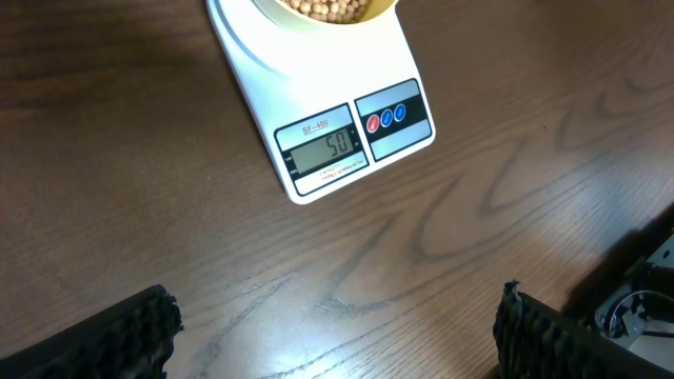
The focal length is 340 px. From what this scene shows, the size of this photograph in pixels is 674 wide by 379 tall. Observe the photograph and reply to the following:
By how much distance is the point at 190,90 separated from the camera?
10.00 inches

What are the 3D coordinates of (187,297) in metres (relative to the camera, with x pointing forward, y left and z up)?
(0.246, 0.110, -0.078)

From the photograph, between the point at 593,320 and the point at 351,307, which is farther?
the point at 593,320

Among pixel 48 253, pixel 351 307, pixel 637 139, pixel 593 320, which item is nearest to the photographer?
pixel 48 253

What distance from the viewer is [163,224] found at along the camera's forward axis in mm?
243

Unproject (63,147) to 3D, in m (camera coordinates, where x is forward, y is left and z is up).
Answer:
(0.223, 0.182, 0.028)

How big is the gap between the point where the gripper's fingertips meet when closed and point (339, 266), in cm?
19.9

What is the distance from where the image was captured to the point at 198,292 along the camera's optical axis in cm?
24.9

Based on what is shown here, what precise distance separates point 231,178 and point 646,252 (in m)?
0.524

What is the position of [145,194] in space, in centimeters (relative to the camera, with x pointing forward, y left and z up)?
(23.9, 13.7, -0.3)

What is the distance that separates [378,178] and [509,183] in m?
0.161

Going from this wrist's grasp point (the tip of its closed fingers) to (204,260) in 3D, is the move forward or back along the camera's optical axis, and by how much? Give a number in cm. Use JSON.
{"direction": "forward", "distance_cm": 15.7}

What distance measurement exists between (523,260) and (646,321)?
15.6cm

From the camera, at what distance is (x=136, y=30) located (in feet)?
0.795

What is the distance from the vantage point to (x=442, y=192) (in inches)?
13.24

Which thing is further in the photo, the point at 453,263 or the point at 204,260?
the point at 453,263

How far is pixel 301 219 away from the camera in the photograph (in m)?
0.281

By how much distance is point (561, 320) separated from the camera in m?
0.076

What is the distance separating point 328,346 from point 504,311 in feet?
0.712

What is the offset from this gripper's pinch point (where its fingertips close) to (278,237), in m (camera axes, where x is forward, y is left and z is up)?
(0.178, 0.048, -0.004)

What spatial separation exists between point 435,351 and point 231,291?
0.660ft

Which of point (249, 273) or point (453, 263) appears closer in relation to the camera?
point (249, 273)

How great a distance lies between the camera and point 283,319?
0.891 feet

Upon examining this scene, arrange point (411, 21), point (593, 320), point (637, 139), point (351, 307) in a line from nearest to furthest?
point (351, 307) → point (411, 21) → point (593, 320) → point (637, 139)

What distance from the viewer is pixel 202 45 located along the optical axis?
0.259m

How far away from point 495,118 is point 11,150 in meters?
0.408

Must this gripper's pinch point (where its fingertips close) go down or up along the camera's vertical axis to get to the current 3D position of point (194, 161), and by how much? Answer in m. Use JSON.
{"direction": "up", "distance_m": 0.055}
